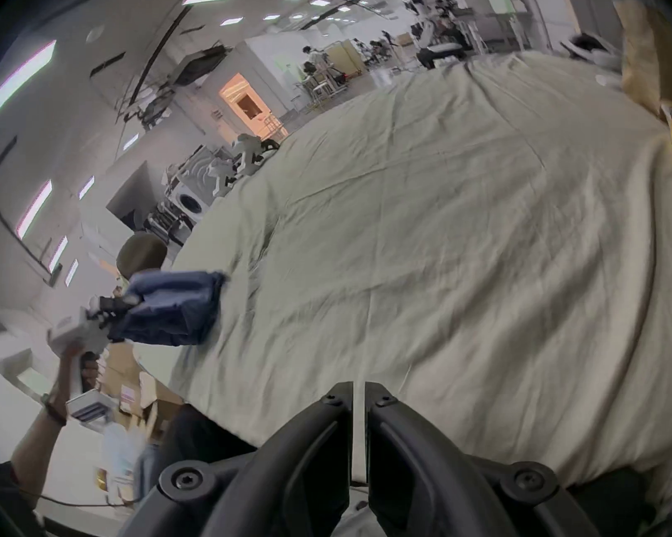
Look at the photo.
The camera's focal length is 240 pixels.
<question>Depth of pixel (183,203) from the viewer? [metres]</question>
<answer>2.502 metres</answer>
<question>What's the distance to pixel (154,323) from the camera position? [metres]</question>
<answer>0.311 metres</answer>
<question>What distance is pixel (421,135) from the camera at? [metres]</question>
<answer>0.340 metres</answer>
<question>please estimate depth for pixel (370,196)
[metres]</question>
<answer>0.305 metres</answer>
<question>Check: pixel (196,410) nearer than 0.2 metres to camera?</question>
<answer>no</answer>
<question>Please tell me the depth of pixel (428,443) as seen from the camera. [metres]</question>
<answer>0.055 metres</answer>
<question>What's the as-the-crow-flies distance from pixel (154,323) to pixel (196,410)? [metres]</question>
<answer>0.154 metres</answer>
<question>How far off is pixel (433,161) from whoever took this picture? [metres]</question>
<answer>0.278 metres</answer>
